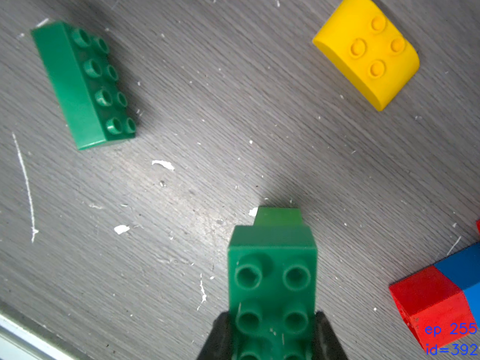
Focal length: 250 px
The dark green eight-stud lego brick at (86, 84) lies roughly 15.4 centimetres from the fingertips.
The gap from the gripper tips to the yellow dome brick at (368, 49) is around 14.1 centimetres.
